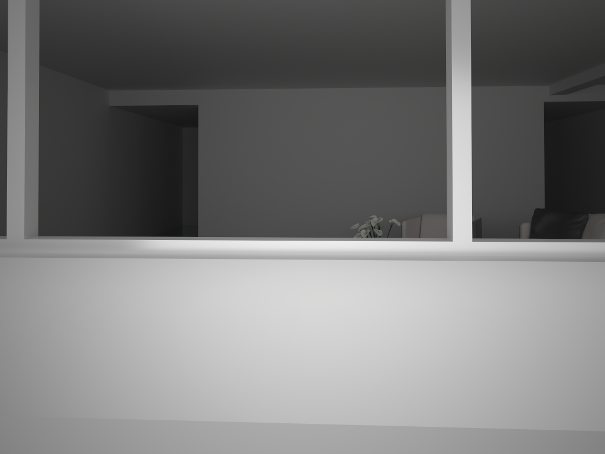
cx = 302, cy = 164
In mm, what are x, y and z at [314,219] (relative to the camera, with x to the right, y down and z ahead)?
(175, 828, 7908)

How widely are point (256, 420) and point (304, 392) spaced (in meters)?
0.27

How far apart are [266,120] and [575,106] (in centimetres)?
494

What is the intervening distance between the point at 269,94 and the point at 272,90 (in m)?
0.07

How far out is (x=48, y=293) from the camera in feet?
8.58

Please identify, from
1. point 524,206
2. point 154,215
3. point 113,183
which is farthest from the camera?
point 154,215

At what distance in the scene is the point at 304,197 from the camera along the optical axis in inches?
312

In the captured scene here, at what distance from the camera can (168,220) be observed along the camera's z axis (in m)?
11.0

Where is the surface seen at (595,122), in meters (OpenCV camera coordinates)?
(5.07, -0.73, 8.99)

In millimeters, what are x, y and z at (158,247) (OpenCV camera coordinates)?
(-629, 363, 2265)

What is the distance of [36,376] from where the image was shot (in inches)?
103

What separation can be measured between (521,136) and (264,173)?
389 centimetres

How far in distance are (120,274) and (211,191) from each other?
5431 mm

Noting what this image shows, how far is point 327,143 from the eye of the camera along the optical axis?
791 centimetres

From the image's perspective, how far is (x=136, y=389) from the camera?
8.48 ft

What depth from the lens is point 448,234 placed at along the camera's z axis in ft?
7.50

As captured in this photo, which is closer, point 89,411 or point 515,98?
point 89,411

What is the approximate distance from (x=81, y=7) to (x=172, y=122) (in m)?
6.80

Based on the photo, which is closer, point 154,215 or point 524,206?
point 524,206

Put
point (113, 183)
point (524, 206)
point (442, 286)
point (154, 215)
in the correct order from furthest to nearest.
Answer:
point (154, 215)
point (113, 183)
point (524, 206)
point (442, 286)

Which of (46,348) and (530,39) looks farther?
(530,39)

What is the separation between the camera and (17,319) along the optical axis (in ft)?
8.60

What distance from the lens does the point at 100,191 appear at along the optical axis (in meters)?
7.79
